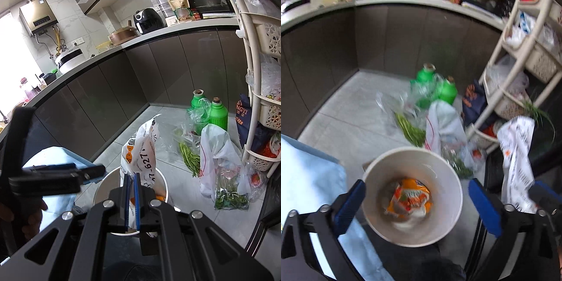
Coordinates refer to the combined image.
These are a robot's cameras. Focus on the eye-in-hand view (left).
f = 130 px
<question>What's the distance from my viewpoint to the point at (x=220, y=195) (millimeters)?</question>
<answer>Roughly 550 mm</answer>
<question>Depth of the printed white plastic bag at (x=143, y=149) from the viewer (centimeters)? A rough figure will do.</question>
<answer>Roughly 14 cm</answer>
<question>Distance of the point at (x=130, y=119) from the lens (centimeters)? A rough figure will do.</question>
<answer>Roughly 142 cm</answer>
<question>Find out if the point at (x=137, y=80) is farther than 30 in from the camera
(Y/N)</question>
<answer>Y</answer>
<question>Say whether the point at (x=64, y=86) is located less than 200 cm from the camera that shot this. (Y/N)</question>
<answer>Y</answer>
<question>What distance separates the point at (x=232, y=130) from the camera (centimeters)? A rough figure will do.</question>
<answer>Roughly 87 cm</answer>
